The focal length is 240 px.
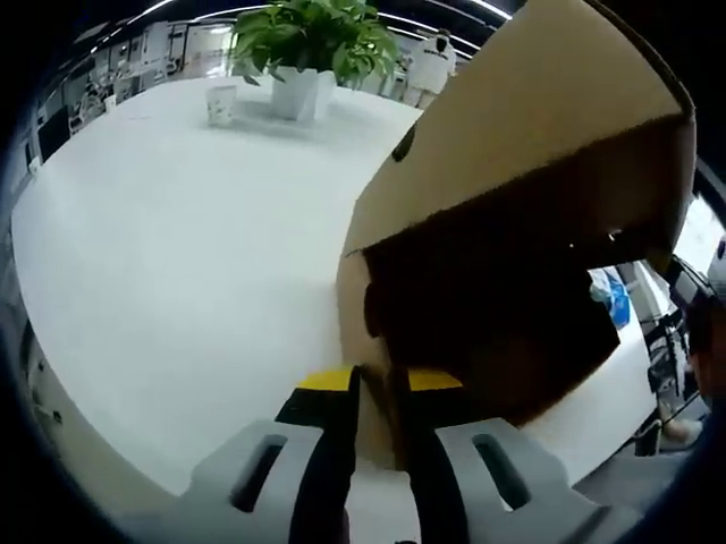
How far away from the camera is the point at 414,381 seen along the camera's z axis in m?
0.087

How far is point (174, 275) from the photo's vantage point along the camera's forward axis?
0.167 m

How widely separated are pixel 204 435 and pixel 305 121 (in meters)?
0.560

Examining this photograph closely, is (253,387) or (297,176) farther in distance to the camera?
(297,176)

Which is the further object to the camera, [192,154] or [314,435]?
[192,154]

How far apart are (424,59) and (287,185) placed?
264.4cm

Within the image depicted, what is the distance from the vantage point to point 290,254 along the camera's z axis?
223 mm

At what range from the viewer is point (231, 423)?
11.7cm

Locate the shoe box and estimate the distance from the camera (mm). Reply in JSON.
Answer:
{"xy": [488, 329], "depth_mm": 194}

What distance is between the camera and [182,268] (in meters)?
0.175

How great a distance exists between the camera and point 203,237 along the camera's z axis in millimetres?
204

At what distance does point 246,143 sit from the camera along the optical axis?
340mm

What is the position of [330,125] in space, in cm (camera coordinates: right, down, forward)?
(-9.4, -30.5, 46.8)

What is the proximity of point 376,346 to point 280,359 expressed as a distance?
9.1 centimetres

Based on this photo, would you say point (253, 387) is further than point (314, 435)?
Yes

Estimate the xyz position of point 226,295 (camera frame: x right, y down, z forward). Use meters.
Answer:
(-0.125, 0.028, 0.176)

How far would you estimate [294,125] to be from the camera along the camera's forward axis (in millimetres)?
430

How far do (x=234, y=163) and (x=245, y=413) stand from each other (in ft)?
1.071
